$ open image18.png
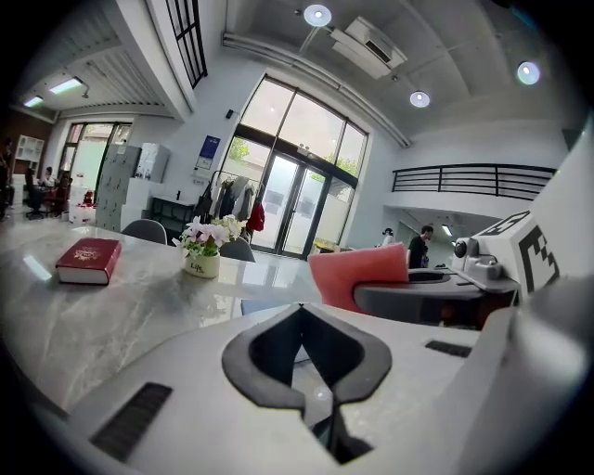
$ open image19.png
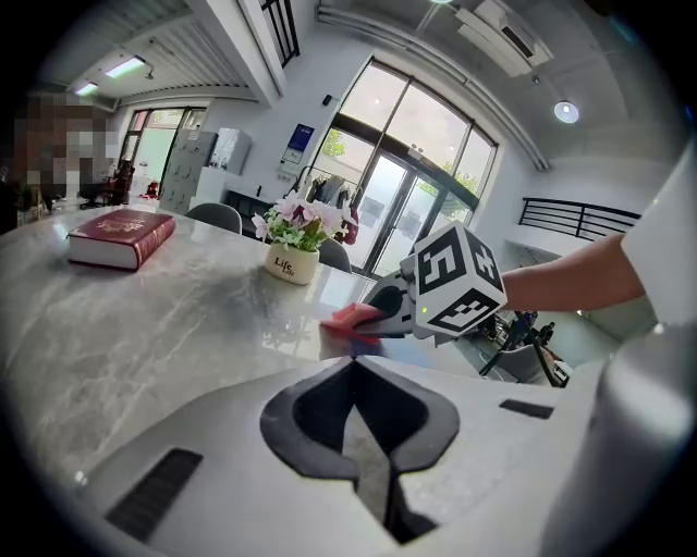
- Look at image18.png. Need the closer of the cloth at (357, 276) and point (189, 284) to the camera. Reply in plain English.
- Checking the cloth at (357, 276) against point (189, 284), the one with less depth is the cloth at (357, 276).
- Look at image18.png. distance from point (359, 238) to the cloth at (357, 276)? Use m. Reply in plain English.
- The estimated distance from the cloth at (357, 276) to point (359, 238) is 4.1 m.
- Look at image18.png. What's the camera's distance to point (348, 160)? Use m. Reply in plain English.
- The z-distance from the camera to point (348, 160) is 3.8 m.
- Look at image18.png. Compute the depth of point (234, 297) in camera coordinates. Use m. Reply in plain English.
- Relative to the camera, point (234, 297) sits at a depth of 0.4 m.
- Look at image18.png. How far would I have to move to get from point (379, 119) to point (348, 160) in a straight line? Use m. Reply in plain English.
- A straight line from point (379, 119) to point (348, 160) would be 1.8 m long.
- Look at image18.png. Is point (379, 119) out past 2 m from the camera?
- yes
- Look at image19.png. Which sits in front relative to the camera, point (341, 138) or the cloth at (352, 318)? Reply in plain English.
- Looking at point (341, 138) and the cloth at (352, 318), what sits nearer the lens is the cloth at (352, 318).
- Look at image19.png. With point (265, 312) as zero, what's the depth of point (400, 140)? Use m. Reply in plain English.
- From the viewpoint, point (400, 140) is farther than point (265, 312) by approximately 2.4 m.
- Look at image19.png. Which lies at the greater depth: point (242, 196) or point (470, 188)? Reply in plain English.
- Given point (242, 196) and point (470, 188), the farther one from the lens is point (470, 188).
